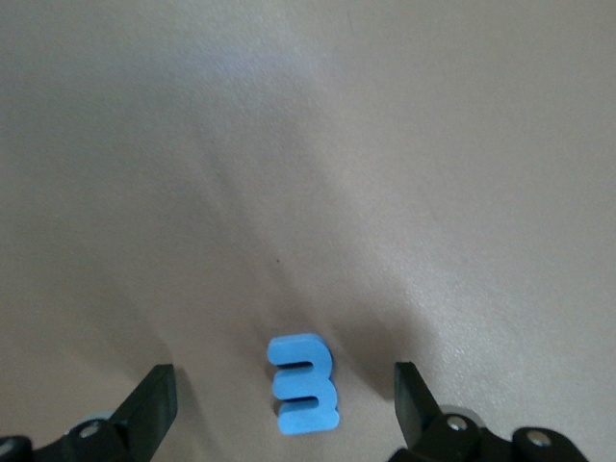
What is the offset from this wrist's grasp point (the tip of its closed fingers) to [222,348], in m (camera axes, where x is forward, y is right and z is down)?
(-0.015, -0.024, -0.013)

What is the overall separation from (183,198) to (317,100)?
6.5 cm

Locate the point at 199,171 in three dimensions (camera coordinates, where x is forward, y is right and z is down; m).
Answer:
(0.146, -0.044, -0.024)

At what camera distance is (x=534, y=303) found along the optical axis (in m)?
0.15

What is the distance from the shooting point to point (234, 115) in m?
0.14

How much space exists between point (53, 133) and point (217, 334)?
103mm

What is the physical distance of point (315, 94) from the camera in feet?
0.47

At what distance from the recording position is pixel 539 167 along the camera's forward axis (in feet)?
0.47

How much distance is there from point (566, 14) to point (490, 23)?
0.03 m

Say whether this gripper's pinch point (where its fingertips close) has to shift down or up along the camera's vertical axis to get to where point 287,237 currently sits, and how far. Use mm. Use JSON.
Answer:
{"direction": "up", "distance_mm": 58}

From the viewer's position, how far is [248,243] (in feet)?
0.48

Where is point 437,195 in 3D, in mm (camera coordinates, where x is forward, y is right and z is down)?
(145, 50, -14)

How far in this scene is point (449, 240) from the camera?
14.6 centimetres

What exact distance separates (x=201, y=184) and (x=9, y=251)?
83mm

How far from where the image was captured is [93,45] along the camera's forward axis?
14.5cm

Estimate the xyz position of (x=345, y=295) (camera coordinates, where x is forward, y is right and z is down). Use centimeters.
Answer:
(14.8, 1.4, 2.5)

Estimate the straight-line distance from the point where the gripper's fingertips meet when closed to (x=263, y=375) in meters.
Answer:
0.02

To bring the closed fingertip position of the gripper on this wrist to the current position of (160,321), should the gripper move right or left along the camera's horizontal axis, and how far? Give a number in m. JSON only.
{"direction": "left", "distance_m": 0.049}

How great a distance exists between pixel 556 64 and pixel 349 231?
4.05 inches

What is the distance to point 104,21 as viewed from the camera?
144mm

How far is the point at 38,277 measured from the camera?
0.15 meters
